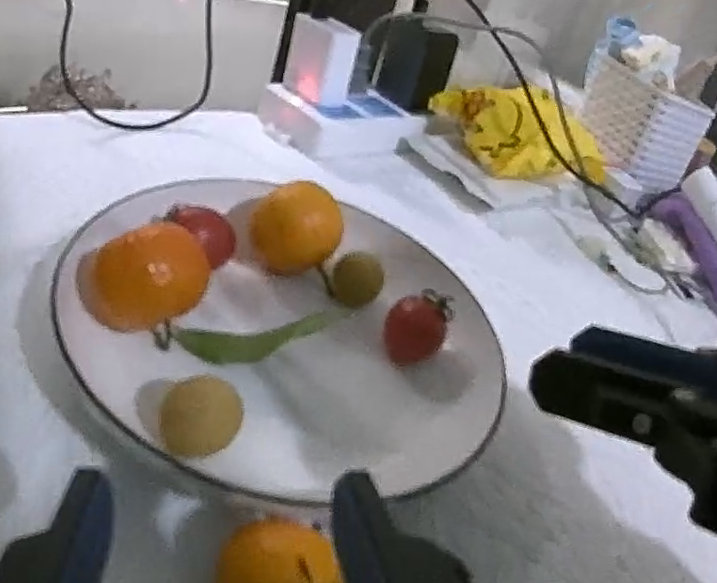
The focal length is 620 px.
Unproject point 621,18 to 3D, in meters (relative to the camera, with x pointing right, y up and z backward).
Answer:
(0.255, 0.249, -0.492)

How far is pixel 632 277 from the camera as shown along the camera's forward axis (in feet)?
1.363

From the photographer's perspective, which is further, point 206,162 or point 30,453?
point 206,162

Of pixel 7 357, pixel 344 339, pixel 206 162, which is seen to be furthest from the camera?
pixel 206 162

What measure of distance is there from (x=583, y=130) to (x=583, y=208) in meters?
0.063

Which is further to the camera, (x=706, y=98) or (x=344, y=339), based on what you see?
(x=706, y=98)

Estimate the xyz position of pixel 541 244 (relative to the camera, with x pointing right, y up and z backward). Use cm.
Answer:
(12.7, 3.3, -40.8)

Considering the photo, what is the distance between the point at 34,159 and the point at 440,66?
298 mm

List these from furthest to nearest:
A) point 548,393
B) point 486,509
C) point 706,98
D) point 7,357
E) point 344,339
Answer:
point 706,98 > point 344,339 > point 486,509 > point 7,357 > point 548,393

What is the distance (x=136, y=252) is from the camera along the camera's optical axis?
0.201 meters

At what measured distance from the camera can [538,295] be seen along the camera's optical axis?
355 millimetres

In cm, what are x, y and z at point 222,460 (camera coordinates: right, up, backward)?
(-4.3, -5.5, -19.1)

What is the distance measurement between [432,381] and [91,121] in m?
0.271

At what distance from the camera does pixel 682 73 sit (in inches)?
20.07

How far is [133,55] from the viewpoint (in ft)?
5.381

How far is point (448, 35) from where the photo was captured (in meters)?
0.434

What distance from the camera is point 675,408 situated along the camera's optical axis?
0.137 metres

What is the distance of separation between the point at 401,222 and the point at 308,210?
11.8cm

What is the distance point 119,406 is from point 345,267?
124 millimetres

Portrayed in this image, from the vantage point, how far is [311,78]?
408mm

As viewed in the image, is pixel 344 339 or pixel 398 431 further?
pixel 344 339

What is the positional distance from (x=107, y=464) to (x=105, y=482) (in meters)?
0.086

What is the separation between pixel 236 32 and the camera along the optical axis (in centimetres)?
178.5
